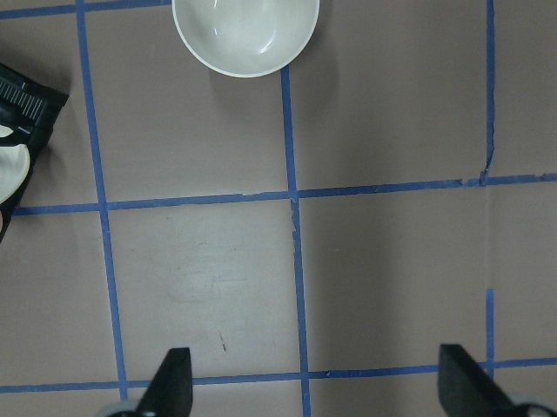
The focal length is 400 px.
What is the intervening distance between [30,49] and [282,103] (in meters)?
0.311

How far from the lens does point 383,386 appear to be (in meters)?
0.526

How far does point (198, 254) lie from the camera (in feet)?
1.674

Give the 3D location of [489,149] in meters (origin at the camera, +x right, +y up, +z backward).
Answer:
(0.252, 0.073, -0.488)

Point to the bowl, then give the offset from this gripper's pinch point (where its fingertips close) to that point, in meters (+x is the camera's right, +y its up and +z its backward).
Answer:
(245, 29), offset (-0.053, 0.268, -0.310)

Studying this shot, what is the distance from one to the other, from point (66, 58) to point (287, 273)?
0.375 meters

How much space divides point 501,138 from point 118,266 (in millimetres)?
499

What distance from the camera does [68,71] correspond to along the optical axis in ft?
1.597

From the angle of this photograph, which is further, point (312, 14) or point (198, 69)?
point (198, 69)

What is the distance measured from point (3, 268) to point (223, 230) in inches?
11.33

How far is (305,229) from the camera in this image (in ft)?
1.654

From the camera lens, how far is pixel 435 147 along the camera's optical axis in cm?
48.9

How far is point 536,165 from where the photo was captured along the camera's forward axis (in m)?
0.489

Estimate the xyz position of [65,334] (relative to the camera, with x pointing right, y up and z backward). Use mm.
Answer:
(-280, -162, -525)

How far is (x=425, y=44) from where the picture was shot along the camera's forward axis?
0.476 metres

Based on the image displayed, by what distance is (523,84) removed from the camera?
47.9cm

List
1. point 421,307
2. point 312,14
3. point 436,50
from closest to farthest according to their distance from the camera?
point 312,14, point 436,50, point 421,307
